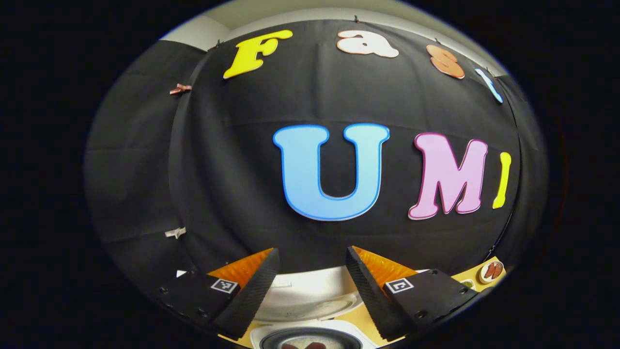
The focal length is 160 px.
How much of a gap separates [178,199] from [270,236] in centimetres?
44.6

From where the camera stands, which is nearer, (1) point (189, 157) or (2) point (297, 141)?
(2) point (297, 141)

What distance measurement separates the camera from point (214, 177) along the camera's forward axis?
46.5cm

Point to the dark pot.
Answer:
(310, 341)

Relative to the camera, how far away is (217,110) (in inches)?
16.86

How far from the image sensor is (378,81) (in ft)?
1.092

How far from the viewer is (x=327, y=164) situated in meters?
0.401

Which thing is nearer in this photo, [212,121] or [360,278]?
[360,278]

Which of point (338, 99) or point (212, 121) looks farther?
point (212, 121)

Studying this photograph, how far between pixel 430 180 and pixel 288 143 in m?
0.428

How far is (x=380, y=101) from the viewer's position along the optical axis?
34.5 cm

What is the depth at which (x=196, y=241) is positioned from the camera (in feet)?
1.649

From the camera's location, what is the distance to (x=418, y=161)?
1.166 feet

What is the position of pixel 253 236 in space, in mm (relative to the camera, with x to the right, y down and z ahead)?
(-202, 230, 475)

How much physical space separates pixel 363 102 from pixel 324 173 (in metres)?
0.248

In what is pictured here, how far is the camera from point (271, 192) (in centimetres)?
43.9

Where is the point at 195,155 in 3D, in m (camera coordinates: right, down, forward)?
(-0.446, -0.100, 0.471)

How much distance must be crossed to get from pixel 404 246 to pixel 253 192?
0.523 m
